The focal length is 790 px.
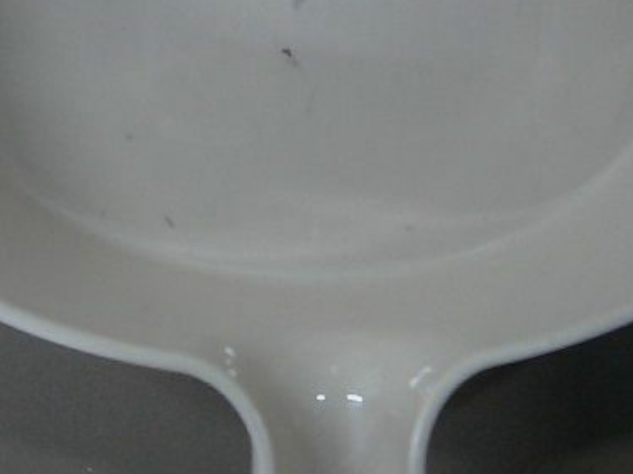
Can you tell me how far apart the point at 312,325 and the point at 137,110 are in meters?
0.068

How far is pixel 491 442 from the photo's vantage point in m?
0.202

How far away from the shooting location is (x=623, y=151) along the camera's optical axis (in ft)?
0.664

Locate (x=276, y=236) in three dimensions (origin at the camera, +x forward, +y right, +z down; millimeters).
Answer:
(196, -10, 0)

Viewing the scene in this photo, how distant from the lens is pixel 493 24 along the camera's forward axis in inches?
7.89

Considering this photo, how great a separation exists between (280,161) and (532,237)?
0.065 metres

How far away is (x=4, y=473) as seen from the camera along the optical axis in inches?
7.65

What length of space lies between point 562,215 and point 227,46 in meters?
0.094

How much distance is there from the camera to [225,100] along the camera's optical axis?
7.72 inches

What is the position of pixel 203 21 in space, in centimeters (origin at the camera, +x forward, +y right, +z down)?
(19.5, -2.8, -5.4)

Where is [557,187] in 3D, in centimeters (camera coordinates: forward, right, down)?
(20.2, 6.1, -1.3)

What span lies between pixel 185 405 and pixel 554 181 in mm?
109

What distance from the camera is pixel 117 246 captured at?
19.2 centimetres

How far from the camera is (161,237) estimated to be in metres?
0.194

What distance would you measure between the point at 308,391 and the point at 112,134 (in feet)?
0.260

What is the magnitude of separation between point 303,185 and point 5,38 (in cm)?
8.2

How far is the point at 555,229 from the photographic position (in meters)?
0.196

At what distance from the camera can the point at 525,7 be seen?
0.201m
